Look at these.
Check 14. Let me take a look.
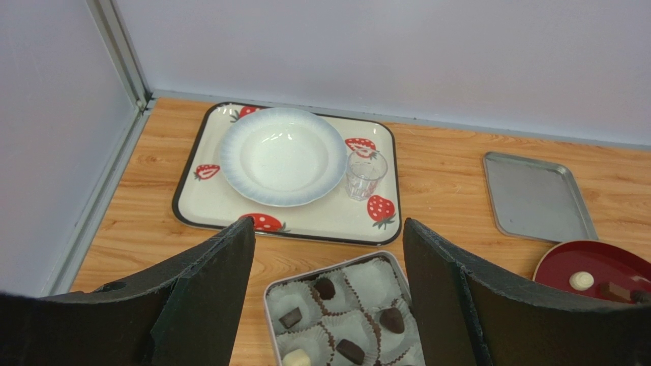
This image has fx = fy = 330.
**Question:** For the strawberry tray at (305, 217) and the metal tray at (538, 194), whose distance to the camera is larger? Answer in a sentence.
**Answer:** Ranking the strawberry tray at (305, 217) and the metal tray at (538, 194) by depth, the farther comes out as the metal tray.

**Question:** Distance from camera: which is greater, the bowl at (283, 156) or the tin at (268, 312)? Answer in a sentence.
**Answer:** Of the bowl at (283, 156) and the tin at (268, 312), the more remote from the camera is the bowl.

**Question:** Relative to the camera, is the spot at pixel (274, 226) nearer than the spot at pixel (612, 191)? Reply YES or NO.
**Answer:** YES

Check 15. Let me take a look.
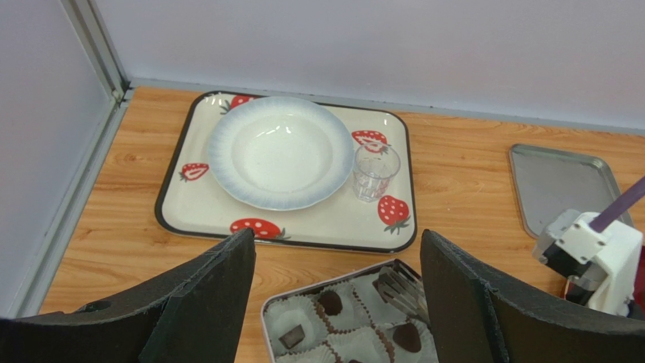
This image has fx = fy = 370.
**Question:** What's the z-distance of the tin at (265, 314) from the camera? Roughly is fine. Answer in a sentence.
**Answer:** From where the picture was taken, the tin at (265, 314) is about 42 cm away.

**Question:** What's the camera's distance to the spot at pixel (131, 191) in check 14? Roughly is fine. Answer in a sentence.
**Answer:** Along the camera's viewing axis, the spot at pixel (131, 191) in check 14 is 51 cm out.

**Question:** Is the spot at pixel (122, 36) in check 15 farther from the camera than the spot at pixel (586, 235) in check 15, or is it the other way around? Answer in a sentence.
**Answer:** Between the spot at pixel (586, 235) in check 15 and the spot at pixel (122, 36) in check 15, the one that lies farther from the camera is the spot at pixel (122, 36) in check 15.

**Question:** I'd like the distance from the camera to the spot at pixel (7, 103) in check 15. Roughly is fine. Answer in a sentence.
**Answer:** Along the camera's viewing axis, the spot at pixel (7, 103) in check 15 is 44 cm out.

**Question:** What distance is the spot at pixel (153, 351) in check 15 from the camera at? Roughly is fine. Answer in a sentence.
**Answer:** The estimated depth of the spot at pixel (153, 351) in check 15 from the camera is 7 cm.

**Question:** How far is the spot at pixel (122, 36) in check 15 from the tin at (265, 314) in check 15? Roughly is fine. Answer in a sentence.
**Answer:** The actual distance between the spot at pixel (122, 36) in check 15 and the tin at (265, 314) in check 15 is close to 49 cm.

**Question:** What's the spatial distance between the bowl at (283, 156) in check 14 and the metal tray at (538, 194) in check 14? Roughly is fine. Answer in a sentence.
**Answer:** The 3D distance between the bowl at (283, 156) in check 14 and the metal tray at (538, 194) in check 14 comes to 49 cm.

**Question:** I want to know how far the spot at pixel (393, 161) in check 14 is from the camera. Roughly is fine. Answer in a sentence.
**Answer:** The spot at pixel (393, 161) in check 14 is at a depth of 61 cm.

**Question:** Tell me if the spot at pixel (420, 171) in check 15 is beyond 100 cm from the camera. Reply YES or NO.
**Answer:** NO

